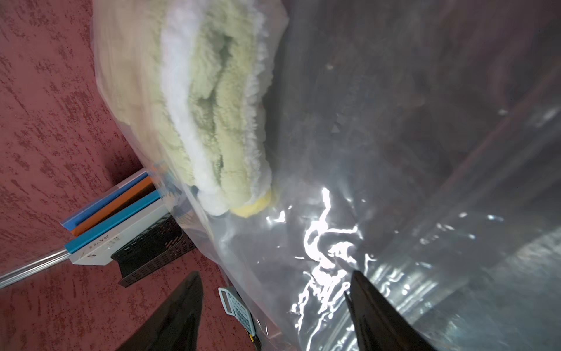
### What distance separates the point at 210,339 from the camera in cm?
Roughly 71.8 cm

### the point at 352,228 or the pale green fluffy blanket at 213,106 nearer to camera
The pale green fluffy blanket at 213,106

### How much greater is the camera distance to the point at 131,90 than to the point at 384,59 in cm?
Roughly 7.9 cm

